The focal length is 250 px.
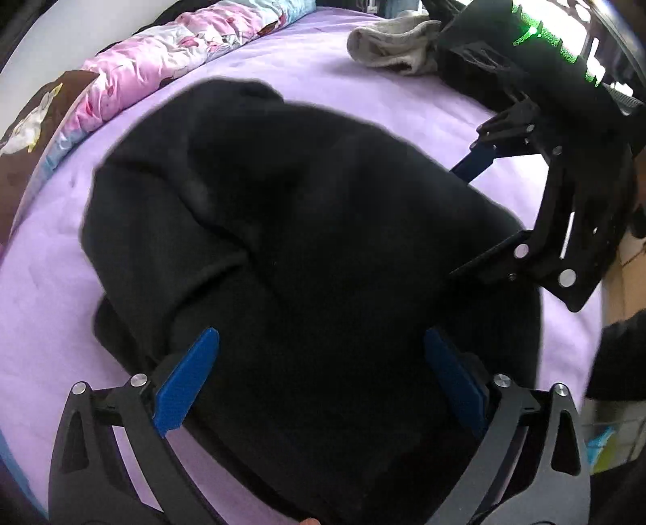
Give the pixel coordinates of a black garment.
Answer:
[291,250]

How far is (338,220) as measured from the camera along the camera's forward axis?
0.459 feet

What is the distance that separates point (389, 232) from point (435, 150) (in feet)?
0.646

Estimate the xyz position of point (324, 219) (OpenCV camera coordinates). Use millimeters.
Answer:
(4, -25, 142)

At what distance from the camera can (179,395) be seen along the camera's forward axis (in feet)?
0.231

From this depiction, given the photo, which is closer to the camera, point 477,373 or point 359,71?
point 477,373

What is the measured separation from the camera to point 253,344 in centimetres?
13.2

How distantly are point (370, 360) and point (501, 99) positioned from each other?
0.519 meters

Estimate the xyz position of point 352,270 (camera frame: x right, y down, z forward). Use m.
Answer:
(0.018, 0.003, 0.132)

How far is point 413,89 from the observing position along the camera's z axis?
0.343m

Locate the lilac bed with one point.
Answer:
[45, 307]

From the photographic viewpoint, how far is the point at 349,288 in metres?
0.131

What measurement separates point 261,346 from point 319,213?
82 millimetres

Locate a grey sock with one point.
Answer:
(392, 40)

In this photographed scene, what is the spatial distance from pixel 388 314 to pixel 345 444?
0.233ft

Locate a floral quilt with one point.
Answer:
[162,57]

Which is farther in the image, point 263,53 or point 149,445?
point 263,53

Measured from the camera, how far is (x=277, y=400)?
0.381 feet

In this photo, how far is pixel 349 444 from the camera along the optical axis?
0.100 metres

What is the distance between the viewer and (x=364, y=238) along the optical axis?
0.443 ft
